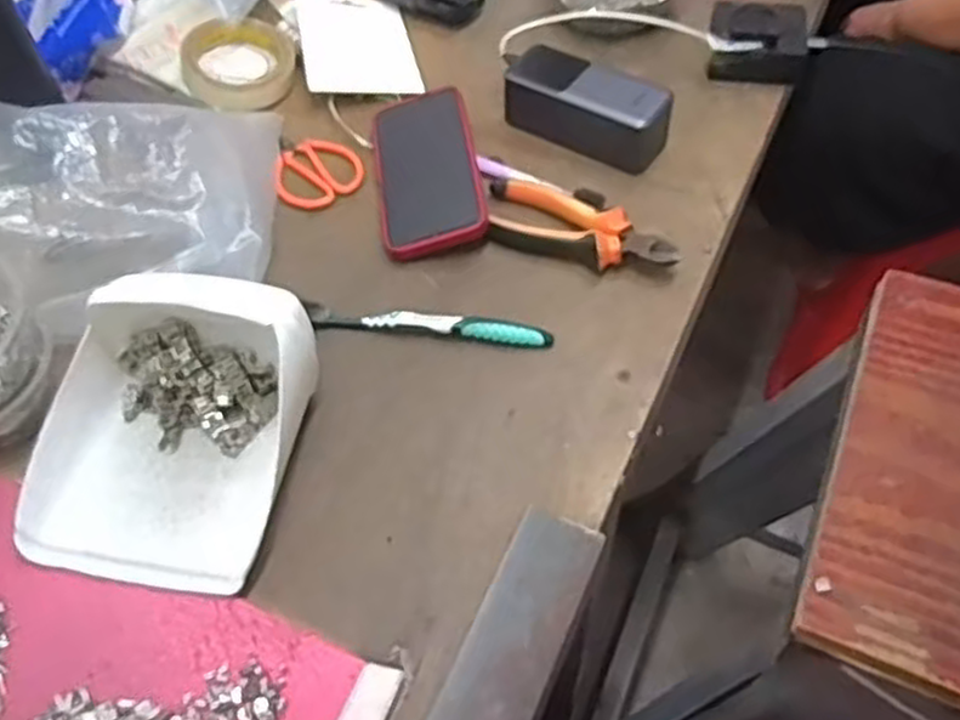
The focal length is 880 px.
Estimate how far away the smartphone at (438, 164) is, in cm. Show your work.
Edges: (407, 98), (441, 253)
Actual size across the view ~ 12.4 cm
Apparent size = sqrt((441 - 407)**2 + (253 - 98)**2) = 159 px
Depth = focal length * actual size / apparent size = 880 * 12.4 / 159 = 68.6 cm
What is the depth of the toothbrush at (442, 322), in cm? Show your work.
Edges: (308, 313), (554, 338)
Actual size across the view ~ 17.0 cm
Apparent size = sqrt((554 - 308)**2 + (338 - 313)**2) = 247 px
Depth = focal length * actual size / apparent size = 880 * 17.0 / 247 = 60.6 cm
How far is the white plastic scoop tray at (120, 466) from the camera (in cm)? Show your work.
Edges: (223, 278), (117, 582)
Actual size across the view ~ 19.2 cm
Apparent size = sqrt((223 - 117)**2 + (582 - 278)**2) = 322 px
Depth = focal length * actual size / apparent size = 880 * 19.2 / 322 = 52.5 cm
